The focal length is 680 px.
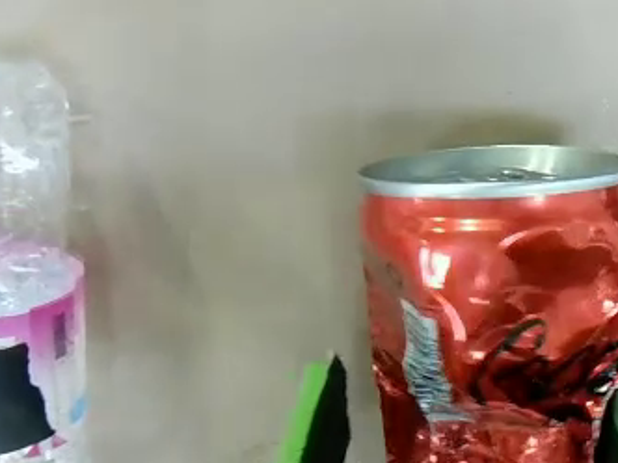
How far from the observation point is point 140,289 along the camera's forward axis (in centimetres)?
16.9

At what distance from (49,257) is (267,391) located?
65 millimetres

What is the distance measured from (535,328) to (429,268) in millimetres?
20

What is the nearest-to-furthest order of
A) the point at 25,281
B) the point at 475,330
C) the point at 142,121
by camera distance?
the point at 475,330 → the point at 25,281 → the point at 142,121

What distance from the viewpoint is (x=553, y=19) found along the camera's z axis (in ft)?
0.440

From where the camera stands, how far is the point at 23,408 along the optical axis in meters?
0.134

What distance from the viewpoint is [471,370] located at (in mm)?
110

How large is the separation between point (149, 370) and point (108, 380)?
1.4 cm

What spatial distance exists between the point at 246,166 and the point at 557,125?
2.79 inches

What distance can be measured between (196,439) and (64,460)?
42 millimetres

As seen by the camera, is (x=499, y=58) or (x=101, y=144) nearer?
(x=499, y=58)

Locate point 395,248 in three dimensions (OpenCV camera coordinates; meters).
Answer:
(0.014, 0.003, 0.111)

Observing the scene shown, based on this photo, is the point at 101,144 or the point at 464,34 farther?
the point at 101,144

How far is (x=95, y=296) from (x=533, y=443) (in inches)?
4.52

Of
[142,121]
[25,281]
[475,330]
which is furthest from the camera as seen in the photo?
[142,121]

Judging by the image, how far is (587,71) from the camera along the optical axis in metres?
0.136

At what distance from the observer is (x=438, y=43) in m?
0.140

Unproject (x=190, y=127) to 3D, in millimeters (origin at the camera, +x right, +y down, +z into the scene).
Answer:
(-28, -24, 154)

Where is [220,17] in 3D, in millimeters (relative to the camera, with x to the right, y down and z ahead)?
(-21, -48, 146)

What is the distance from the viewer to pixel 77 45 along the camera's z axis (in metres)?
0.153

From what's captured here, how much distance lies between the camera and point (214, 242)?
0.530ft

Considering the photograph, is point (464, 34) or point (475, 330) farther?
point (464, 34)

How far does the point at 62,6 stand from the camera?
0.496 ft
